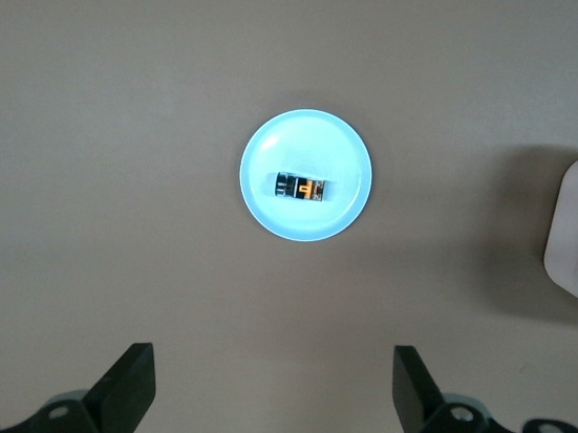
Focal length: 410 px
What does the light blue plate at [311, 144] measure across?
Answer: 18.6 cm
